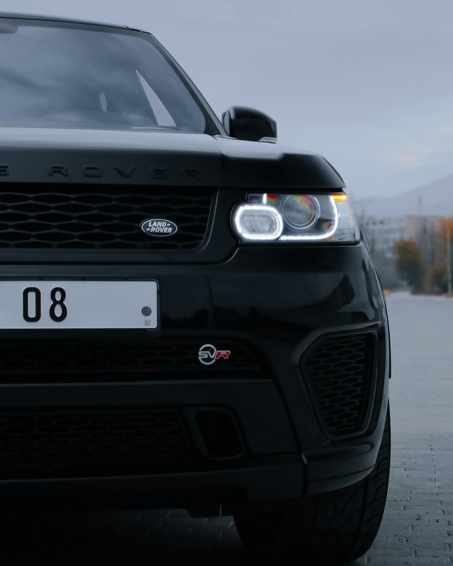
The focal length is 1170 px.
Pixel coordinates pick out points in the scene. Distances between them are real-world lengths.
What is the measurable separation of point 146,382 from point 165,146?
661 millimetres

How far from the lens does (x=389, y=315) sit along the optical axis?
109 feet

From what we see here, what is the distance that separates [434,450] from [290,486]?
3.74 meters

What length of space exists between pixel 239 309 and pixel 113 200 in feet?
1.38

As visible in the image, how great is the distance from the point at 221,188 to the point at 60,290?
522mm

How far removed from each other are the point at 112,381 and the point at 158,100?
1764mm

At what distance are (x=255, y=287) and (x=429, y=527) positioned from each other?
6.38 feet

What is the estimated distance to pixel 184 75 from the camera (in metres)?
4.59

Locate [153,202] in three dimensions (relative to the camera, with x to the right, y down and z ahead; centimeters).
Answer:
(-19, -21, 300)

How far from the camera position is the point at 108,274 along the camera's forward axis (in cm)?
289

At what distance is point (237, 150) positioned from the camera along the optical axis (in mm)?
3240

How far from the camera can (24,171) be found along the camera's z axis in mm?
2919

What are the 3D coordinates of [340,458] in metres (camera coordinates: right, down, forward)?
(0.31, 0.48, 3.18)

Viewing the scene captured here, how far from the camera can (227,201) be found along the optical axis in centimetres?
307

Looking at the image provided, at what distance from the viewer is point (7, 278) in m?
2.84

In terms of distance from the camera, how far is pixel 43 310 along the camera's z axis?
2825 millimetres

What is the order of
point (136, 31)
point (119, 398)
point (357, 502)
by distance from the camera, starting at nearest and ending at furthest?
point (119, 398)
point (357, 502)
point (136, 31)

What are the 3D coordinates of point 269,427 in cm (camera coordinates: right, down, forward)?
(11, 37, 301)

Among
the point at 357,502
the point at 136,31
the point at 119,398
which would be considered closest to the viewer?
the point at 119,398

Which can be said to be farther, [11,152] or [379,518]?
[379,518]

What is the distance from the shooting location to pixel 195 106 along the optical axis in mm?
4360

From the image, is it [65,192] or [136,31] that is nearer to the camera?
[65,192]

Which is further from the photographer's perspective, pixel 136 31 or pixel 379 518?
pixel 136 31
